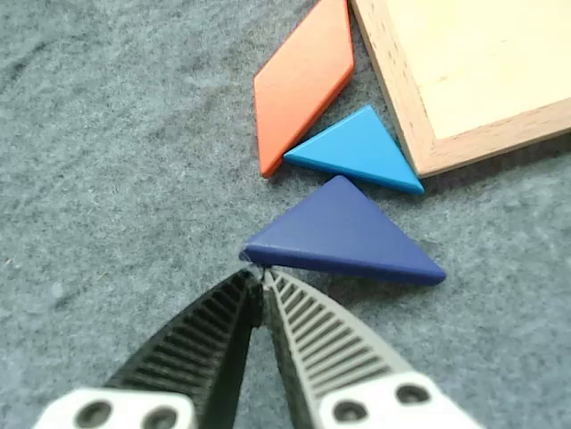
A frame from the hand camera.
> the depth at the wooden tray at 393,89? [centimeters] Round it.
It's roughly 14 cm from the lens.
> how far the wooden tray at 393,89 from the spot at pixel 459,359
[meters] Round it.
It comes to 0.09 m.
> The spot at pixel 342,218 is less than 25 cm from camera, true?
Yes.
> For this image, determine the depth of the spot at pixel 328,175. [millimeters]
Maybe 143 mm.
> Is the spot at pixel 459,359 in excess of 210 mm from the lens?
No.
